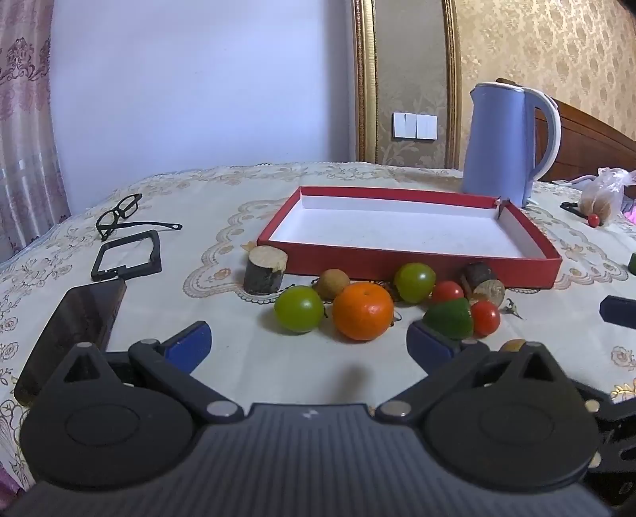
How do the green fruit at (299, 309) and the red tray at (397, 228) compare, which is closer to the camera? the green fruit
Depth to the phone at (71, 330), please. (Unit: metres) roughly 0.190 metres
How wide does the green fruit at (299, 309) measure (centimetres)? roughly 3.5 centimetres
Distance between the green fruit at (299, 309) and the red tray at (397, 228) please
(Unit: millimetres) roughly 214 millimetres
